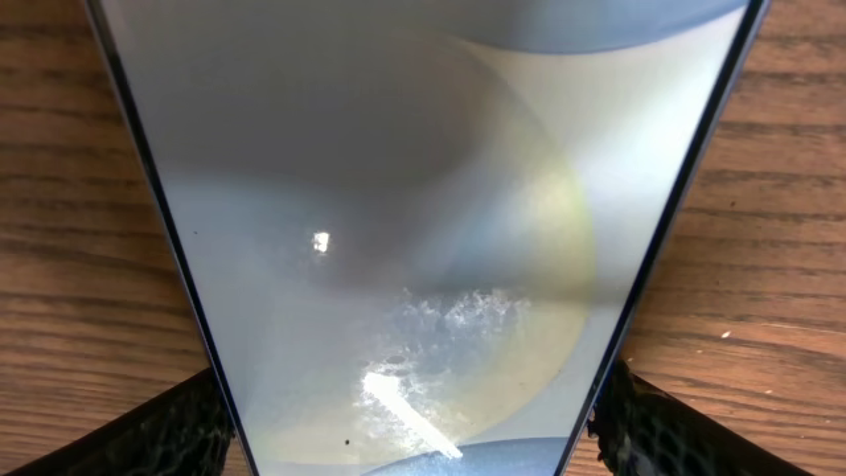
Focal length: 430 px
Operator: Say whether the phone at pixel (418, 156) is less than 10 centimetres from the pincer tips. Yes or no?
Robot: yes
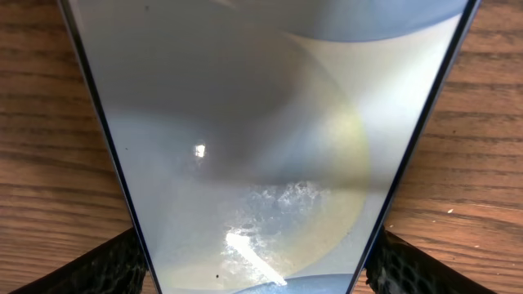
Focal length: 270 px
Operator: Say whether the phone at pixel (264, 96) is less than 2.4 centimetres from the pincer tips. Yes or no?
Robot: no
